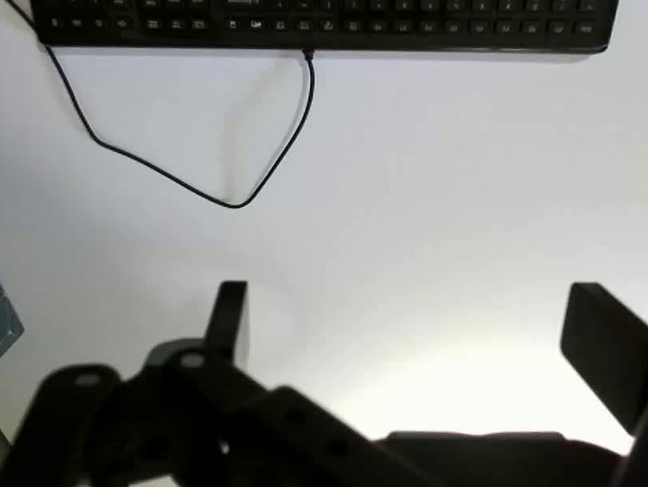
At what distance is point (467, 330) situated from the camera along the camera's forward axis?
62.0 cm

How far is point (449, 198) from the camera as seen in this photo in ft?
1.791

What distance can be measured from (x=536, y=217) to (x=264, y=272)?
0.873ft

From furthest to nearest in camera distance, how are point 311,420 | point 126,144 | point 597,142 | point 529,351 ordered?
point 529,351, point 126,144, point 597,142, point 311,420

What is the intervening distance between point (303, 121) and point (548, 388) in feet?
1.306

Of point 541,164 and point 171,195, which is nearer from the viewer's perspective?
point 541,164

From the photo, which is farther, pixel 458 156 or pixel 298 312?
pixel 298 312

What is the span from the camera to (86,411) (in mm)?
96

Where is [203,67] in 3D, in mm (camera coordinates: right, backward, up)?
(-104, -502, 152)

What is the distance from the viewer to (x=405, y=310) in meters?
0.615

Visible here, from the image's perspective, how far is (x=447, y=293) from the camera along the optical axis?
0.599m

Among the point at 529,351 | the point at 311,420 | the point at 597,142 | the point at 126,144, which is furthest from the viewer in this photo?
the point at 529,351

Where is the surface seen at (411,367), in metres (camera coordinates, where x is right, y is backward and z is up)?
(0.095, -0.654, -0.137)

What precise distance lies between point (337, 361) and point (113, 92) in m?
0.364

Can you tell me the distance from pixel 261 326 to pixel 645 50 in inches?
17.05

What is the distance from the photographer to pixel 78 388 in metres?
0.101

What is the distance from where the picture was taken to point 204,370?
111 millimetres

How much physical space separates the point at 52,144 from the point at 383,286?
0.352 meters

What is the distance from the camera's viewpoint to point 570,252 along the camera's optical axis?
56.3 centimetres

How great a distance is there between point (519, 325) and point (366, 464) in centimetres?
56.8

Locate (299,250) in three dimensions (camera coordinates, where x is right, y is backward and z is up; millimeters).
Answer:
(-25, -588, -7)

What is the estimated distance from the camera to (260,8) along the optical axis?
1.490ft

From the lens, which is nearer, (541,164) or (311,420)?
(311,420)
